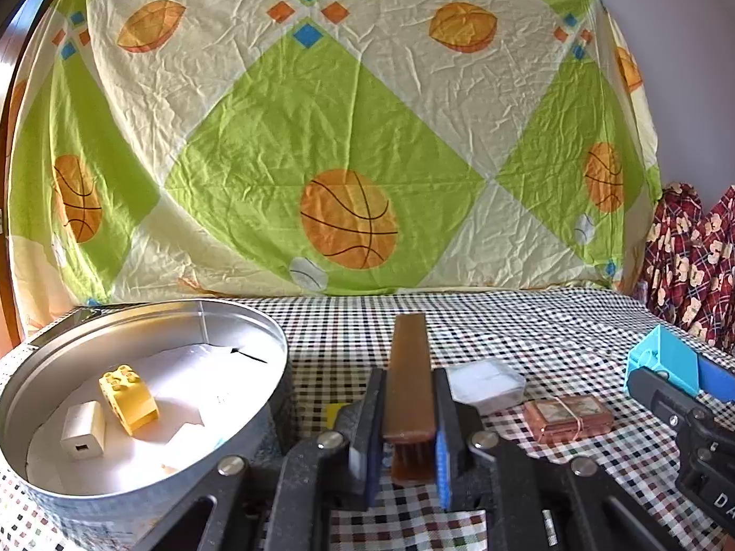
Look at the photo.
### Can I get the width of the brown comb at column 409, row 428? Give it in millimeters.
16 mm

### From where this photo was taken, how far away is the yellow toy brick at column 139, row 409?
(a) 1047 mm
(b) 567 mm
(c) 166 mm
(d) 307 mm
c

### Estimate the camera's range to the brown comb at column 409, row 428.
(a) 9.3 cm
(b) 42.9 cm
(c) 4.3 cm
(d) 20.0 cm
a

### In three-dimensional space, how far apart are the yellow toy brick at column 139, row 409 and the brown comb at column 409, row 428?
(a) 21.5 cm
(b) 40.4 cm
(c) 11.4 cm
a

